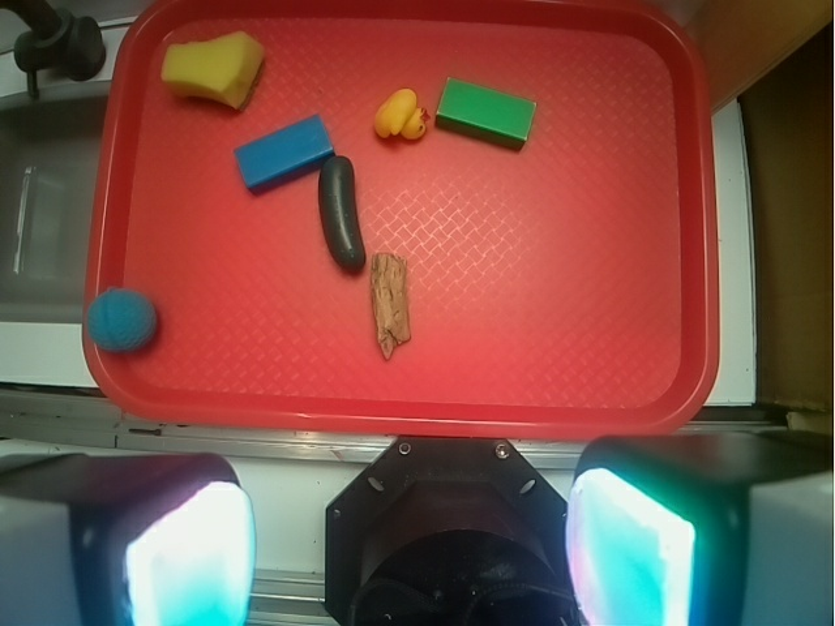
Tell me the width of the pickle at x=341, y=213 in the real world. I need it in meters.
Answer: 0.023 meters
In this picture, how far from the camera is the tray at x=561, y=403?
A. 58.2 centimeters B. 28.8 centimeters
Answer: B.
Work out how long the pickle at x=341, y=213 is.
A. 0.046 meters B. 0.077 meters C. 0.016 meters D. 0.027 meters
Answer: B.
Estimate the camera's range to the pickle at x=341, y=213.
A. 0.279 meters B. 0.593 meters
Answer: A.
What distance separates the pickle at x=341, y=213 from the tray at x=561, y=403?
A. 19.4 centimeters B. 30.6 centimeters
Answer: A.
